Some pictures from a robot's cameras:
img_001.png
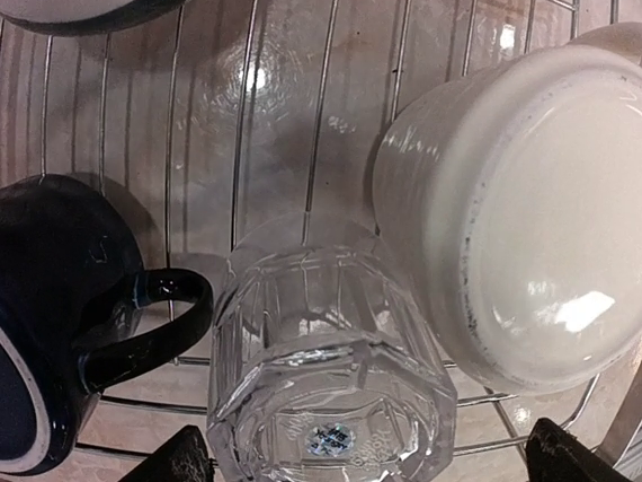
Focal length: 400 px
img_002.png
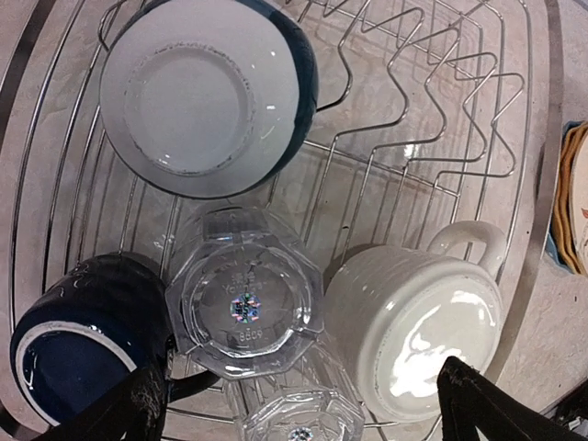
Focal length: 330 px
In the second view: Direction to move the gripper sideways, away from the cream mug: left.
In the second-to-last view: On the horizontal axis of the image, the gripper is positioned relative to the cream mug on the left.
